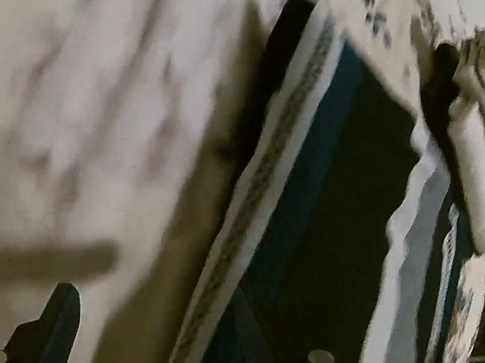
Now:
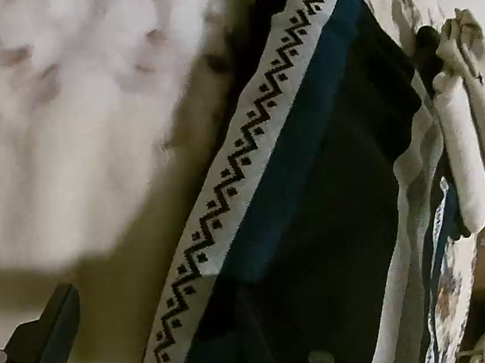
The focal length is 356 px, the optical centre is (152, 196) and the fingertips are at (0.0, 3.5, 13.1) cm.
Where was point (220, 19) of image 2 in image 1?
[228, 95]
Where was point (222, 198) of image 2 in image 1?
[220, 274]
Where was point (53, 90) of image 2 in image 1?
[75, 193]
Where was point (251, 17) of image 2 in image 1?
[251, 99]
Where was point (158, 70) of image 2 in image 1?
[168, 162]
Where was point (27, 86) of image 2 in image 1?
[51, 191]
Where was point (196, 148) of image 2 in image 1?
[200, 238]
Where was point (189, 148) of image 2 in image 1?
[194, 238]
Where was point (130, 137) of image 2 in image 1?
[143, 230]
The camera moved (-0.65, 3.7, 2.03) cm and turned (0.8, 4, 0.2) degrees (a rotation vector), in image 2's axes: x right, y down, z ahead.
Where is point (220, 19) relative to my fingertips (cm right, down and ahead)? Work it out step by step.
Match in image 1: (228, 95)
Lens distortion: too large to triangulate
Depth ≈ 15.6 cm
Right of the camera ≈ 3.3 cm
Down from the camera ≈ -8.7 cm
Offset = (right, down, depth) - fingertips = (3.3, -8.7, 15.6) - (0.0, 3.5, 13.1) = (3.3, -12.2, 2.5) cm
Between the fingers? no
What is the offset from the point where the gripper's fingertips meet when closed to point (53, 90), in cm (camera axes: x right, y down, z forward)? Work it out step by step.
Match in image 1: (75, 193)
Lens distortion: small
With the camera's turn undone = (75, 193) rotated by (-0.8, -4, -0.2) degrees = (49, 198)
Shift in y = 198 - 90 = 108 px
Pixels from centre = 198 - 196 = 2 px
Depth = (focal length × move down - pixels from centre × move ahead) / shift = (356 × 3.7 - 2 × 2.03) / 108 = (1317.2 - 4.06) / 108 = 1313.14 / 108 = 12.2 cm
Right of the camera ≈ -3.6 cm
Down from the camera ≈ -3.9 cm
Offset = (right, down, depth) - fingertips = (-3.6, -3.9, 12.2) - (0.0, 3.5, 13.1) = (-3.6, -7.4, -0.9) cm
Between the fingers? no
